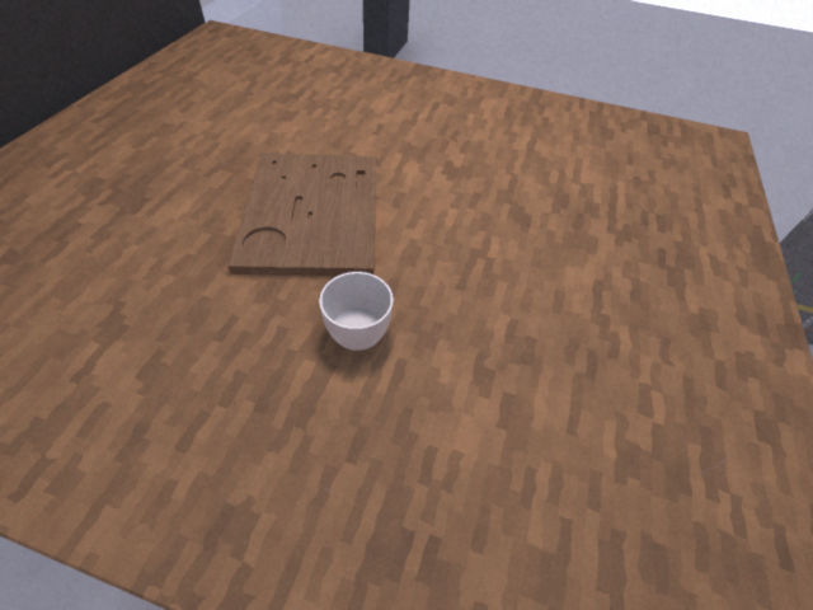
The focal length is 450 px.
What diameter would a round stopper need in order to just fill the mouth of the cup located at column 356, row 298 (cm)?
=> 6
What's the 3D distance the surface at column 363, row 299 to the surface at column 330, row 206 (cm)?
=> 13
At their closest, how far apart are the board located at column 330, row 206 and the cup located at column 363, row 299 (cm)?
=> 4
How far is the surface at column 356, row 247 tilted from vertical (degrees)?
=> 90
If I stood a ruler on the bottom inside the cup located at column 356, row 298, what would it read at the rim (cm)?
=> 4
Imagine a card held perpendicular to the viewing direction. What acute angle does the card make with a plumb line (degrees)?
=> 52
